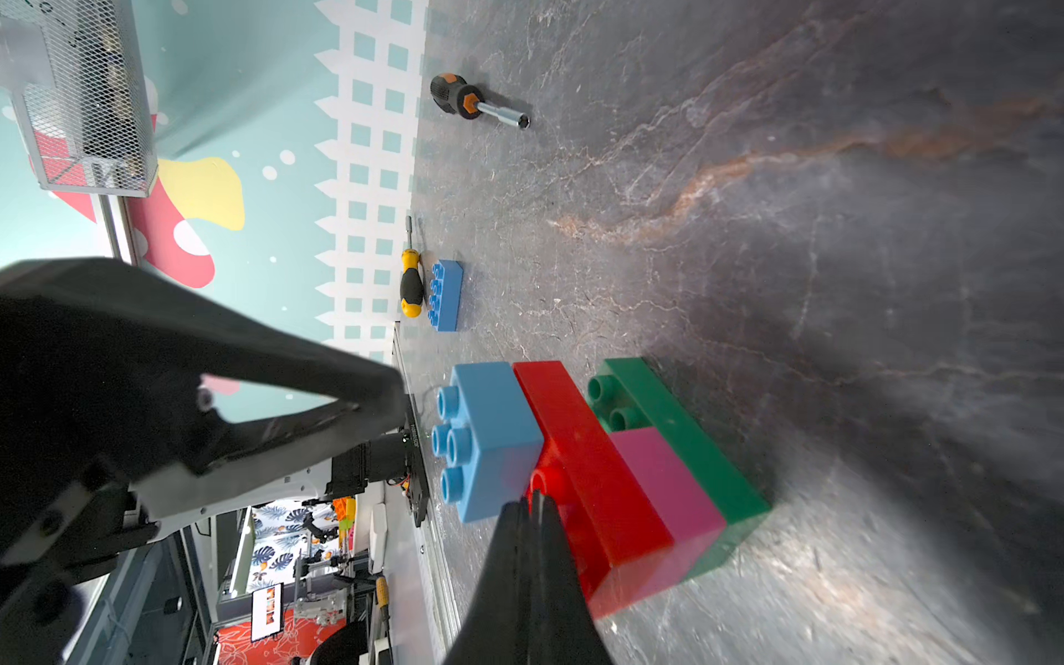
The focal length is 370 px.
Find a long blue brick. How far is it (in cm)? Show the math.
Pixel: (446, 294)
Endpoints: (440, 331), (448, 260)
Span in the image = sqrt((448 - 440)^2 + (331 - 260)^2) = 71 px
Physical span ≈ 7.0 cm
Distance from the camera = focal length * physical span / span in the image = 370 * 7.0 / 71 = 36.5 cm
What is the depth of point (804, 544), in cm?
9.9
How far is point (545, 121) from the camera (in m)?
0.231
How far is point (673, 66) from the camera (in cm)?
14.1
